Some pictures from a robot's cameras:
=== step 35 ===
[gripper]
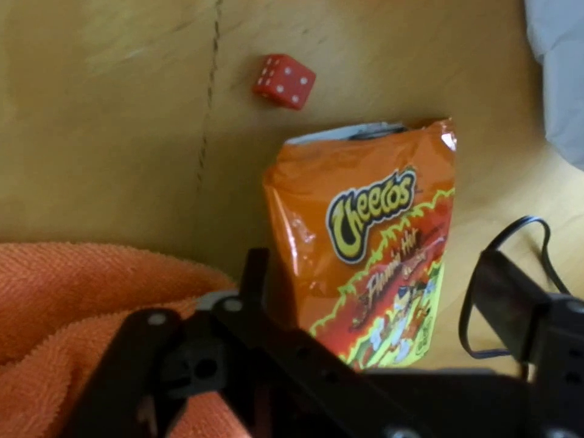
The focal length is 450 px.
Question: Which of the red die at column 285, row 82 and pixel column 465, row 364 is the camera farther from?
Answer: Pixel column 465, row 364 is further.

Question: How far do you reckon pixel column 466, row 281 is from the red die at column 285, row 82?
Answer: Straight line: 17.2 centimeters.

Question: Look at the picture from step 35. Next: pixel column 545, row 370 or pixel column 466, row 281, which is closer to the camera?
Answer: Pixel column 545, row 370 is in front.

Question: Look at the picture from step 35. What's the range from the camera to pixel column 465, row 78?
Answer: I'd estimate 21.7 centimeters.

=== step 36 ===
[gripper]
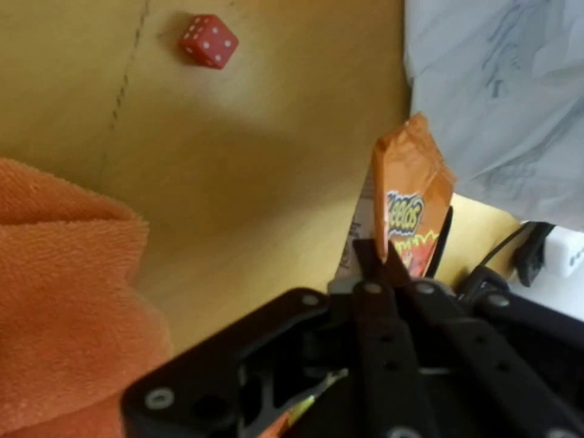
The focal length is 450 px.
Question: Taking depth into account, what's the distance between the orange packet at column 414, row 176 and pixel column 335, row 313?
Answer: 7.0 centimeters or so.

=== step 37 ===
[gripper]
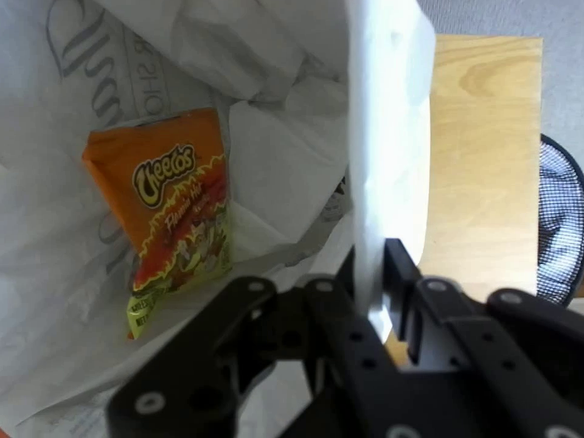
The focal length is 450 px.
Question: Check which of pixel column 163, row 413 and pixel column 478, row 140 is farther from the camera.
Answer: It's pixel column 478, row 140.

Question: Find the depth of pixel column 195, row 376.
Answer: Around 9.0 centimeters.

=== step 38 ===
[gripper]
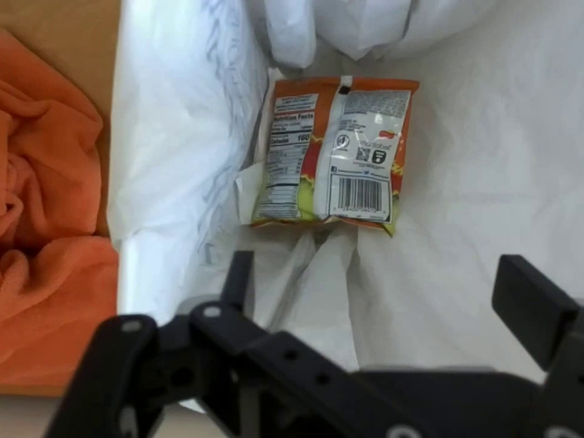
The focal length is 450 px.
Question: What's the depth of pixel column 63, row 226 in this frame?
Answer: It's about 48.6 centimeters away.

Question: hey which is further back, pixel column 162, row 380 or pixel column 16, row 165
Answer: Farther: pixel column 16, row 165

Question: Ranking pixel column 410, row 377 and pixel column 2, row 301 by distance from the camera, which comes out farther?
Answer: That would be pixel column 2, row 301.

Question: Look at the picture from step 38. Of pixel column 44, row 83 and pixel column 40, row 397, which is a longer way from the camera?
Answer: My answer is pixel column 40, row 397.

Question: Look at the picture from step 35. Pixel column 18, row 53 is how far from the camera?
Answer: Depth: 13.1 centimeters.

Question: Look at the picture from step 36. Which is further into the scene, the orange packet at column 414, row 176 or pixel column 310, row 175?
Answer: Pixel column 310, row 175 is further away.

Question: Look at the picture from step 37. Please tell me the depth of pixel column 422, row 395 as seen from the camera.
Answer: Somewhere near 8.2 centimeters.

